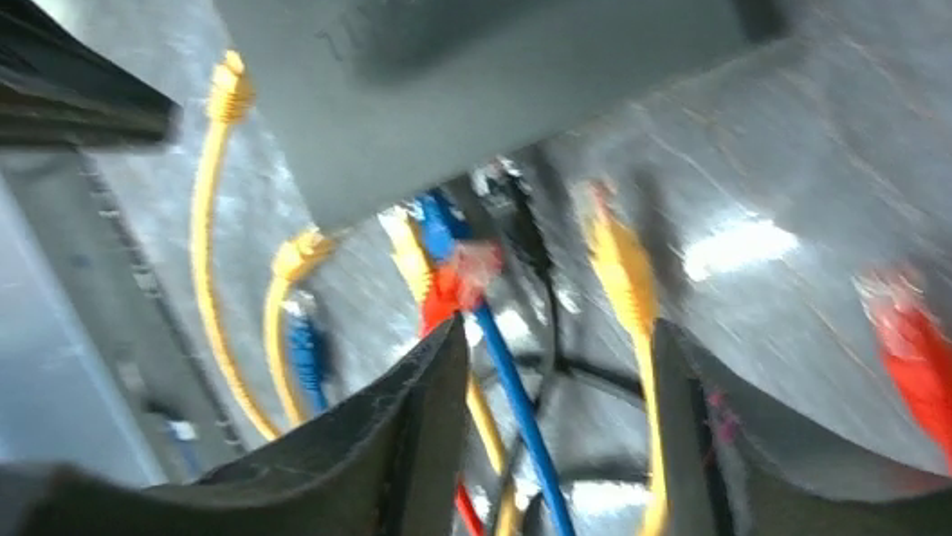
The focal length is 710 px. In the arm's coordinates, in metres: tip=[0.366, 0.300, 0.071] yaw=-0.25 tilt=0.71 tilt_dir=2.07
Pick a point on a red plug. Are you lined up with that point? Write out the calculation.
Red plug: pixel (920, 358)
Where the gripper would land if lowered straight down: (650, 265)
Gap right in the image ≈ 0.067 m
Gap up in the image ≈ -0.008 m
Image right, in the arm's axes = (cos(yaw), sin(yaw)) = (cos(-0.25), sin(-0.25)) = (0.969, -0.247)
Image up, in the arm's axes = (-sin(yaw), cos(yaw)) = (0.247, 0.969)
Move = gap right * image right + gap up * image up = 0.067 * (0.969, -0.247) + (-0.008) * (0.247, 0.969) = (0.063, -0.024) m
Target = tip + move = (0.366, 0.300) + (0.063, -0.024) = (0.429, 0.276) m
Distance to move = sqrt(0.063^2 + (-0.024)^2) = 0.067 m
Lined up (within 0.02 m)? 0.067 >= 0.02, so no
